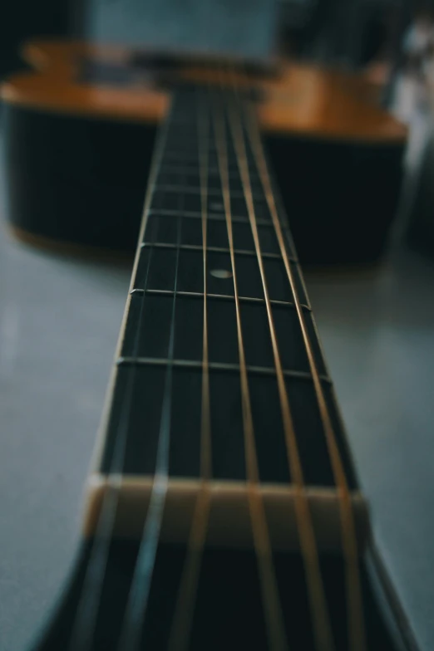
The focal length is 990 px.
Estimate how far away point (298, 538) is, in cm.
26.7
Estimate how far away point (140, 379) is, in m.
0.302
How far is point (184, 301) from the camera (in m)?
0.355
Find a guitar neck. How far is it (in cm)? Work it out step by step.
Location: (219, 342)
Edges: (195, 90), (239, 541)
Span in pixels = √((239 - 195)² + (541 - 90)²) = 453 px
Physical span ≈ 15.0 cm
Depth = focal length × physical span / span in pixels = 990 × 15.0 / 453 = 32.8 cm
